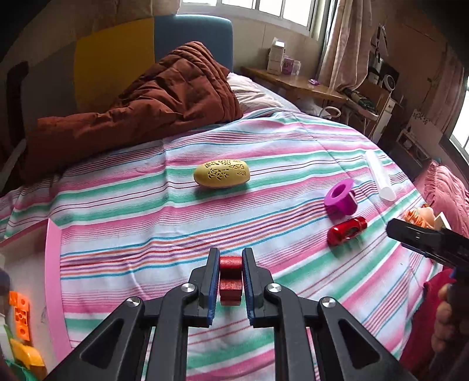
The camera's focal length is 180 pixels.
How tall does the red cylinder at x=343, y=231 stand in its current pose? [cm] 2.3 centimetres
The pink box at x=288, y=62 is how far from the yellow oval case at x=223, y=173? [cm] 116.2 centimetres
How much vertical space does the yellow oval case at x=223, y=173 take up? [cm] 2.4 centimetres
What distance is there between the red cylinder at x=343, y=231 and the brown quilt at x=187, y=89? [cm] 39.1 centimetres
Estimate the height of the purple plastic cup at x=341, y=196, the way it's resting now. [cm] 4.5 centimetres
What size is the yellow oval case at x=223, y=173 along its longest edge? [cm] 7.3 centimetres
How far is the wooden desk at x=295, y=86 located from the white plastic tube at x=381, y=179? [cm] 62.4 centimetres
